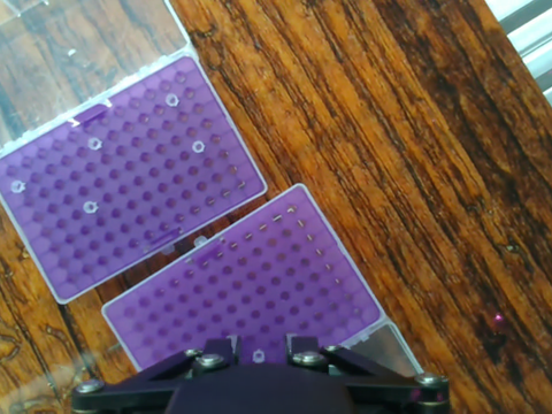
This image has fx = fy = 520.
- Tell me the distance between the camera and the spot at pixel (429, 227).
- about 12.2 inches
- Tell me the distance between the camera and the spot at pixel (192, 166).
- about 10.4 inches
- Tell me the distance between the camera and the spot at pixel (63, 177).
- about 10.3 inches
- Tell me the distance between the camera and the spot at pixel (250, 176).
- about 10.4 inches
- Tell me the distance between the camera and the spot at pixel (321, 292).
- about 10.4 inches
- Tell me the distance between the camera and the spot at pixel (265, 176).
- about 12.1 inches
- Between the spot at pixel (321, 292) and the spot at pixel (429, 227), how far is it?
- about 3.4 inches
